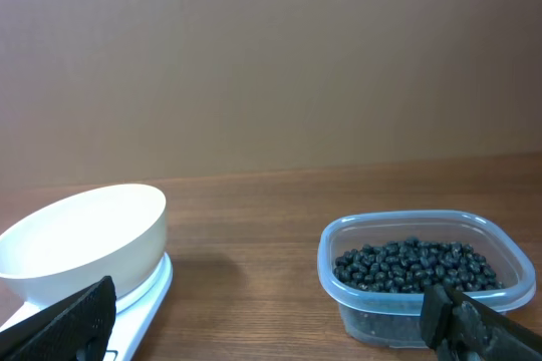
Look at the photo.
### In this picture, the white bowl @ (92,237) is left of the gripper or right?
Left.

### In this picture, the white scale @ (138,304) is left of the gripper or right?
Left.

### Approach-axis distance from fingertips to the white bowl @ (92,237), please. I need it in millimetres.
260 millimetres.

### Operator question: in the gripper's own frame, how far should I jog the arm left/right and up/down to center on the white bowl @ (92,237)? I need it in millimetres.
225 millimetres left, 159 millimetres down.

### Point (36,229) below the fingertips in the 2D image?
No.

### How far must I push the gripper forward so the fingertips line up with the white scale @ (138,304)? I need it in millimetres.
172 millimetres.

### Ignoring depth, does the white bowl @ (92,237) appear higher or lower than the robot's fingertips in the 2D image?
Higher.

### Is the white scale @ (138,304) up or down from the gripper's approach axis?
Down.

